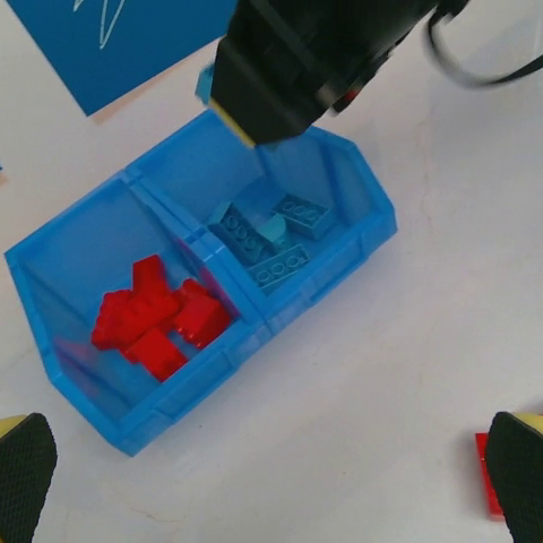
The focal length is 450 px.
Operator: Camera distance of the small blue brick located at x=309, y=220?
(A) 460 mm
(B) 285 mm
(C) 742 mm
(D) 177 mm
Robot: A
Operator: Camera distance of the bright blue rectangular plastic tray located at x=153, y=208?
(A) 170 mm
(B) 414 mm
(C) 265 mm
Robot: B
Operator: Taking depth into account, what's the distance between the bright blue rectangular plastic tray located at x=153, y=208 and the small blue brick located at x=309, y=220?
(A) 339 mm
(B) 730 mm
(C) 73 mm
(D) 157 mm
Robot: D
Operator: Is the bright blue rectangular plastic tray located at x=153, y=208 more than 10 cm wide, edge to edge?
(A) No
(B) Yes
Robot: B
